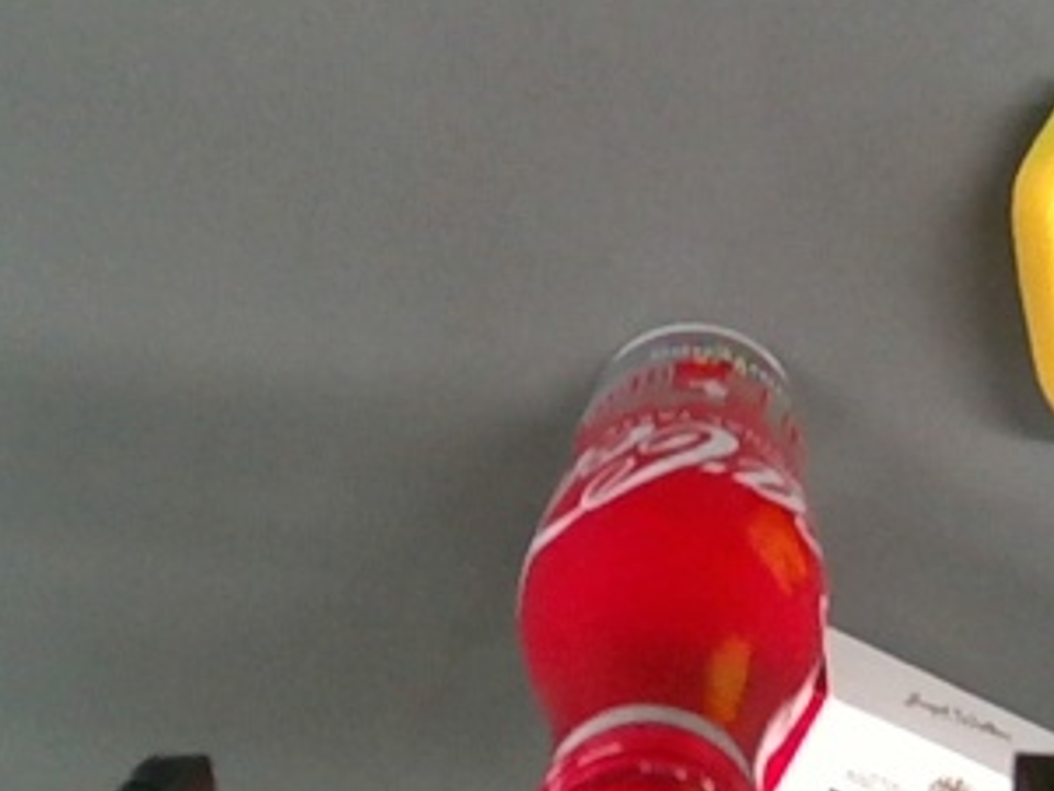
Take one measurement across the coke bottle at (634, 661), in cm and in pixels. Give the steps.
Real size ≈ 4.6 cm
Edges: (527, 661), (821, 661)
Size in pixels = 821 − 527 = 294 px
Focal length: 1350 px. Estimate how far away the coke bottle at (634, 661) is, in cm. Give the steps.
Depth = focal length × real size / size in pixels = 1350 × 4.6 / 294 = 21.1 cm
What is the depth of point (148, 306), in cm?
32.6
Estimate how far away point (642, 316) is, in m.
0.326
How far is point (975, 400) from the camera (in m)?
0.330
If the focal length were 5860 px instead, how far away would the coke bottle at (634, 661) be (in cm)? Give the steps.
Depth = focal length × real size / size in pixels = 5860 × 4.6 / 294 = 91.7 cm
